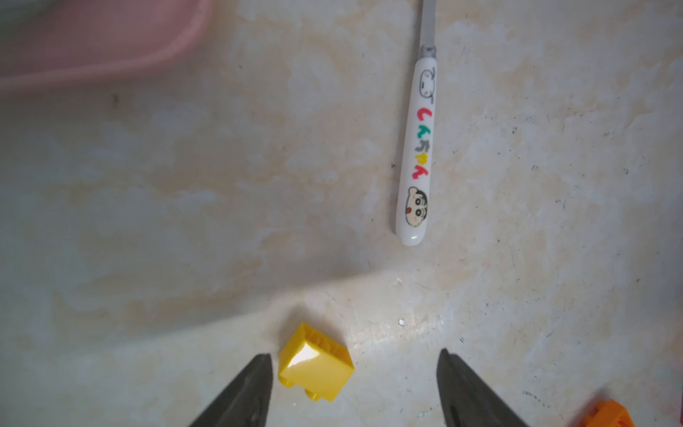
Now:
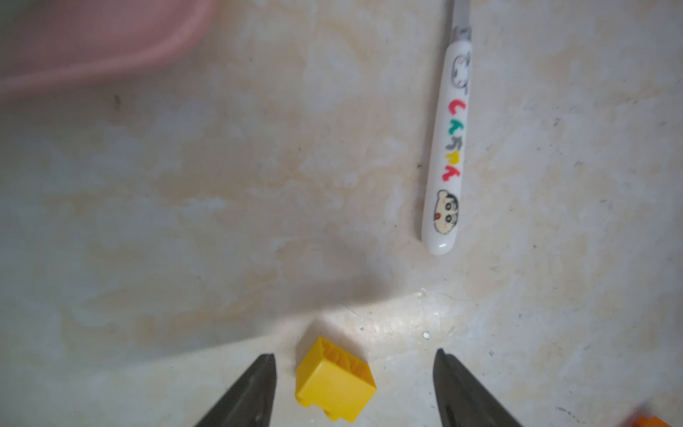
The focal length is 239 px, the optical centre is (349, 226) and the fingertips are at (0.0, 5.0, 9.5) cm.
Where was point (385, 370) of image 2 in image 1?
[363, 354]
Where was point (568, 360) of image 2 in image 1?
[532, 347]
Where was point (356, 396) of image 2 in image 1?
[336, 377]
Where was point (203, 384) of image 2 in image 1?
[189, 367]
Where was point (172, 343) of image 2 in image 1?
[161, 326]
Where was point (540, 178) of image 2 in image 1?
[501, 179]
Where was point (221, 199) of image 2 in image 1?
[211, 192]
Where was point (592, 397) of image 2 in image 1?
[555, 382]
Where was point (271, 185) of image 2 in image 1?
[257, 180]
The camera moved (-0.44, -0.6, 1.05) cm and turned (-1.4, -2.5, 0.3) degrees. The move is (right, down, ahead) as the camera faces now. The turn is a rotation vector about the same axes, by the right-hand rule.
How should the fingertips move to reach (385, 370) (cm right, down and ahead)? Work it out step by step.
In image 1: (363, 354)
Lens distortion: small
Corrected for the turn = (363, 354) rotated by (1.4, 2.5, -0.3) degrees = (374, 347)
Disparity in y = 347 − 370 = -23 px
Pixels from centre = 347 − 226 = 121 px
Depth = (focal length × move down − pixels from centre × move ahead) ÷ disparity = (239 × (-0.6) − 121 × 1.05) ÷ (-23) = (-143.4 − 127.05) ÷ (-23) = -270.45 ÷ (-23) = 11.8 cm
Right of the camera ≈ 1.7 cm
Down from the camera ≈ 6.6 cm
Offset = (right, down, depth) − fingertips = (1.7, 6.6, 11.8) − (0.0, 5.0, 9.5) = (1.7, 1.6, 2.3) cm
Between the fingers? no
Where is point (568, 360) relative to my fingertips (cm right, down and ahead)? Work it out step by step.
In image 1: (532, 347)
Lens distortion: small
Corrected for the turn = (532, 347) rotated by (1.4, 2.5, -0.3) degrees = (547, 343)
Disparity in x = 547 − 568 = -21 px
Pixels from centre = 547 − 349 = 198 px
Depth = (focal length × move right − pixels from centre × move ahead) ÷ disparity = (239 × (-0.44) − 198 × 1.05) ÷ (-21) = (-105.16 − 207.9) ÷ (-21) = -313.06 ÷ (-21) = 14.9 cm
Right of the camera ≈ 13.7 cm
Down from the camera ≈ 7.8 cm
Offset = (right, down, depth) − fingertips = (13.7, 7.8, 14.9) − (0.0, 5.0, 9.5) = (13.7, 2.8, 5.4) cm
Between the fingers? no
